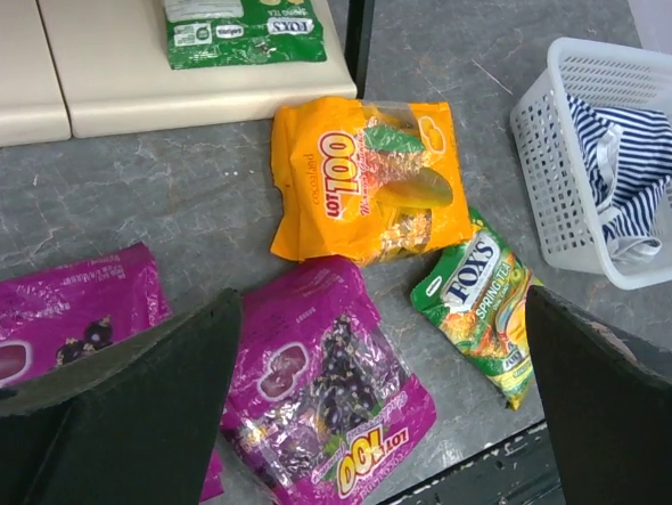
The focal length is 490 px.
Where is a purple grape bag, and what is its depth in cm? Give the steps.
Position in the image: (324, 391)
Edge pixels: (230, 440), (393, 347)
Size in the image = √((393 − 230)² + (440 − 347)²) = 188 px
Real size ≈ 12.8 cm
Depth = focal length × real size / size in the image = 490 × 12.8 / 188 = 33.4 cm
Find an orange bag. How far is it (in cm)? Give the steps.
Position in the image: (369, 181)
Edge pixels: (273, 181), (461, 181)
Size in the image = 461 − 273 = 188 px
Real size ≈ 15.9 cm
Depth = focal length × real size / size in the image = 490 × 15.9 / 188 = 41.4 cm
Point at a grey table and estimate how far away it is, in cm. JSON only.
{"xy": [124, 209], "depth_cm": 35.5}
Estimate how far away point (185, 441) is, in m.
0.106
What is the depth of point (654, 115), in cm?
62.7
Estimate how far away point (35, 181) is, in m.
0.330
